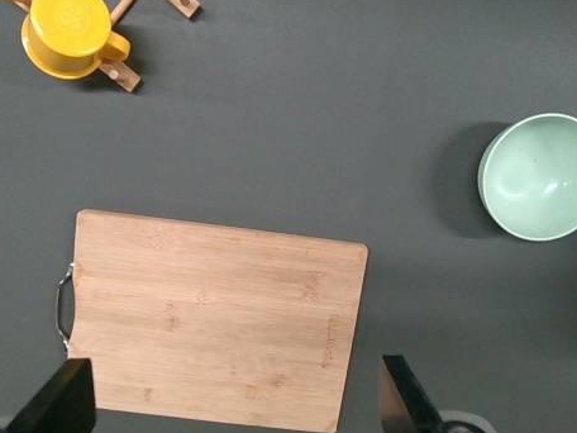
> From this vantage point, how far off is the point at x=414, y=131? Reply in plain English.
From the lens, the point at x=414, y=131 is about 56.0 cm away.
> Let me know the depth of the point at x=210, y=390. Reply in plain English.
In camera coordinates, the point at x=210, y=390 has a depth of 59.0 cm.
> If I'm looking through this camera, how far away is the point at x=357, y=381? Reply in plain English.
Along the camera's viewing axis, the point at x=357, y=381 is 61.2 cm out.
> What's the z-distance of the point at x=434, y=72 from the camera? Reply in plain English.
The point at x=434, y=72 appears at a camera distance of 54.9 cm.
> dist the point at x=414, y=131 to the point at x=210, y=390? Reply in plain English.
The vector from the point at x=414, y=131 to the point at x=210, y=390 has a length of 38.8 cm.
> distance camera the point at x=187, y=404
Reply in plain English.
Looking through the camera, the point at x=187, y=404 is about 59.4 cm away.
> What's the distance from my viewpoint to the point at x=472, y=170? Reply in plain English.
The camera sees the point at x=472, y=170 at a depth of 57.2 cm.
